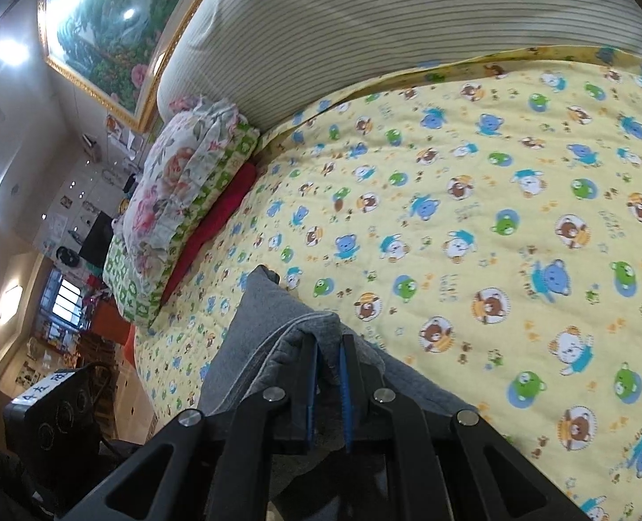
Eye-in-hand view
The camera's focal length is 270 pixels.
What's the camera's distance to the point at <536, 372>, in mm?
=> 132
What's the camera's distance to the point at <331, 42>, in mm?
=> 320
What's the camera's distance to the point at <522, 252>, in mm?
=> 181
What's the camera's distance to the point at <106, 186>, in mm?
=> 2386
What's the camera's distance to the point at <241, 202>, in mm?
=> 608
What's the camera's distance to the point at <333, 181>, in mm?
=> 406
